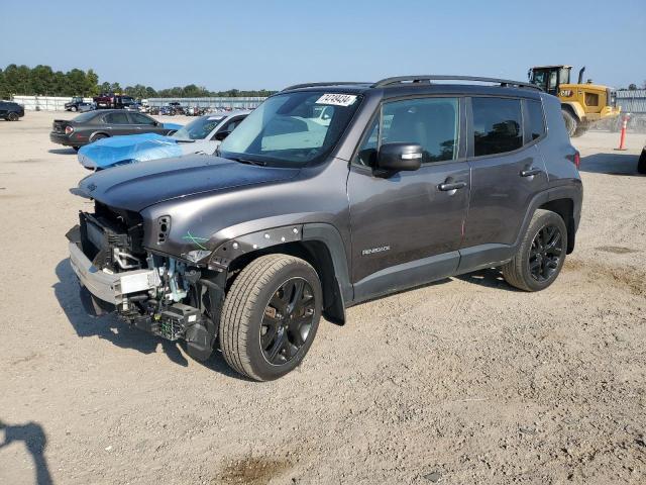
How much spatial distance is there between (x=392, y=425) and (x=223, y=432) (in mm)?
967

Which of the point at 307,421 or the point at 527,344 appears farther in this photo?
the point at 527,344

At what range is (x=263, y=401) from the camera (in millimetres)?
3580

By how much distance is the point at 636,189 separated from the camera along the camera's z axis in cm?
1213

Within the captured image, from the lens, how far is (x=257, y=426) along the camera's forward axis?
3314 mm

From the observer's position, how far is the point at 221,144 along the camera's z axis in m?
4.93

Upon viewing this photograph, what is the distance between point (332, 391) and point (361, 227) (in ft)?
3.68

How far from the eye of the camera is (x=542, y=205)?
18.1 feet

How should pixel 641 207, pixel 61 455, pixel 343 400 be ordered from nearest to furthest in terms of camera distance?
pixel 61 455
pixel 343 400
pixel 641 207

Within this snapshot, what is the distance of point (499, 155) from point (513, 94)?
0.67 metres

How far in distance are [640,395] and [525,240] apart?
1.93 metres

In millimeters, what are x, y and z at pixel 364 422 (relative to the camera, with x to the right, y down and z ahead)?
(245, 1053, 3344)

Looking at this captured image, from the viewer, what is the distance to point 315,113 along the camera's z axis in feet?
14.4

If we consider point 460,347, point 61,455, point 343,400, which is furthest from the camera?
point 460,347

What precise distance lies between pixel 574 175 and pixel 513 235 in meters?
1.11

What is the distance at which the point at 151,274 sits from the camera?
343 centimetres

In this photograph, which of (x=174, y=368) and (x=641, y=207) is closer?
(x=174, y=368)

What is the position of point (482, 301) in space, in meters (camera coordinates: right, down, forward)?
(1.50, 0.55, 5.37)

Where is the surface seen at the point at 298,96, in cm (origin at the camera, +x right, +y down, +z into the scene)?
(-21, -121, 476)

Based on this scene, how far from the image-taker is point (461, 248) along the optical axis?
4781 millimetres

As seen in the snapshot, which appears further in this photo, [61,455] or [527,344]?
[527,344]

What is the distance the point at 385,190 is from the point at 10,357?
297 cm

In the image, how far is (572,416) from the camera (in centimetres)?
340
